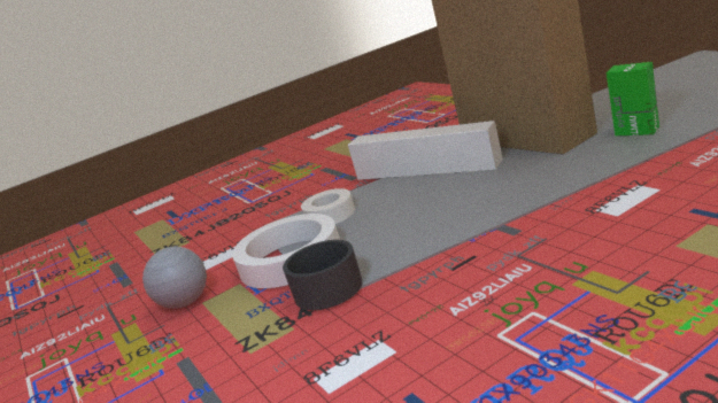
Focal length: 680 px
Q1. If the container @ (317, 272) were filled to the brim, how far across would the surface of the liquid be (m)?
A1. 0.053

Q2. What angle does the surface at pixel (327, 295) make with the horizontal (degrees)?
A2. 89

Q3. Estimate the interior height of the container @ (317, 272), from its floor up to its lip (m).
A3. 0.028

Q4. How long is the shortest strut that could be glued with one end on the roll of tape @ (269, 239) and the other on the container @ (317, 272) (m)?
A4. 0.008

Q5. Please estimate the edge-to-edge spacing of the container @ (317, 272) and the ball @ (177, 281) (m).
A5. 0.091

